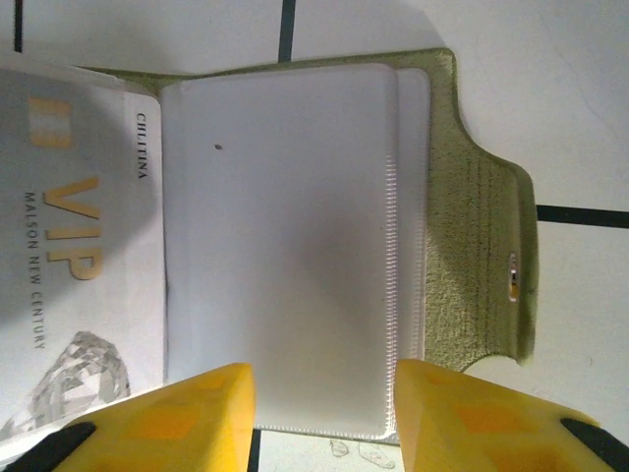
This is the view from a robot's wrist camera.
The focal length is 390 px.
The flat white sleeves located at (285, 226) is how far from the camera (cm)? Depth: 10.1 centimeters.
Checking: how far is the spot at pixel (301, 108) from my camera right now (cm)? Its depth is about 9.8 centimeters.
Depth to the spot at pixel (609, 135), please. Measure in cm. Around 9.0 centimeters.
